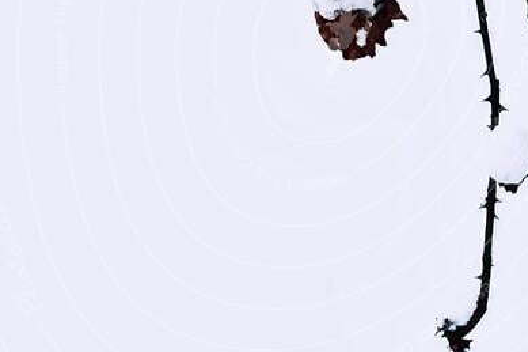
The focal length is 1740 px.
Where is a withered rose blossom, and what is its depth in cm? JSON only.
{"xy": [359, 29], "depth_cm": 103.0}
